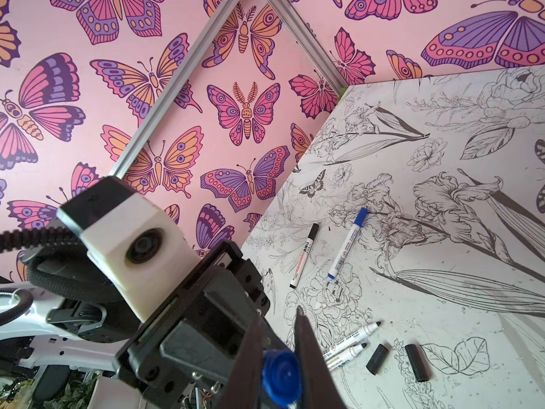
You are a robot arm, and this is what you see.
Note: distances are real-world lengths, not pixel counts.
Prompt: I'm wondering how far the spot at pixel (490, 256) is from the spot at pixel (367, 304).
Response: Best guess: 0.166 m.

Prompt: The spot at pixel (169, 86) is how far from the camera?
Response: Roughly 0.570 m from the viewpoint.

Prompt: Has the spot at pixel (439, 137) got more than 0.69 m of space between it and the camera?
Response: No

Prompt: Not the pixel distance, the real one: how far is the spot at pixel (240, 139) from the spot at pixel (294, 118)?
Response: approx 0.189 m

Prompt: Report the depth value at the spot at pixel (294, 118).
Response: It's about 0.739 m away.

Prompt: Checking: how far is the spot at pixel (490, 256) from my camera right now?
Response: I'd estimate 0.271 m.

Prompt: What's the camera's distance to the spot at pixel (240, 139)?
Response: The spot at pixel (240, 139) sits about 0.700 m away.

